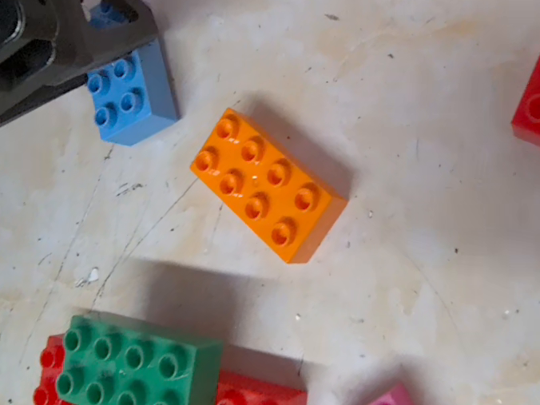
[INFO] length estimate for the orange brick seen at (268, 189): 6.7 centimeters
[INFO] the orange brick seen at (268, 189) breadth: 3.2 centimeters
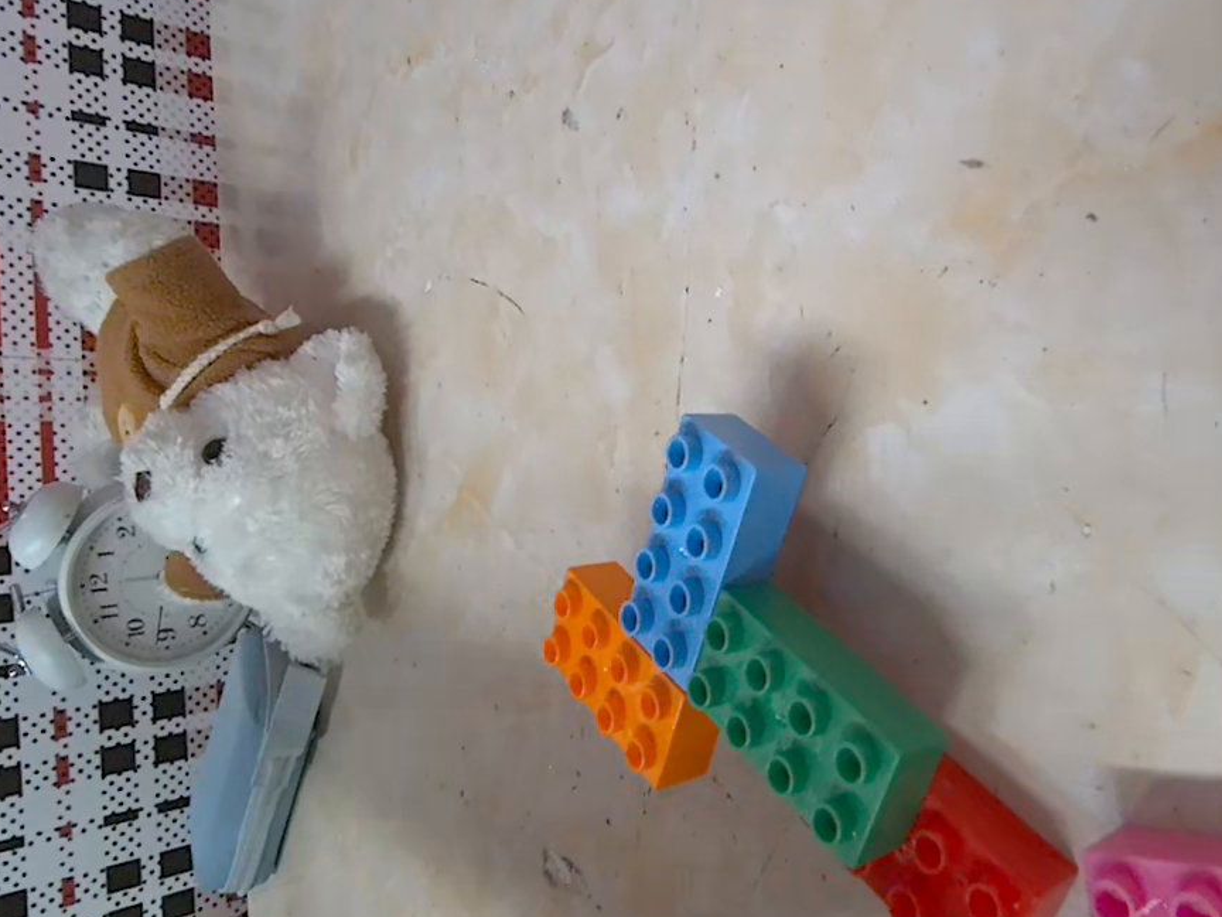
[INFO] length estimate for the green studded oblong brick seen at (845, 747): 6.6 centimeters
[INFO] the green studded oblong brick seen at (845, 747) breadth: 3.5 centimeters
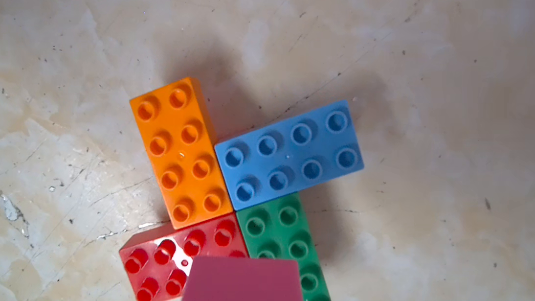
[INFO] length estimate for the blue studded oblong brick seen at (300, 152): 6.3 centimeters
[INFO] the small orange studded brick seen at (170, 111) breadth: 3.2 centimeters
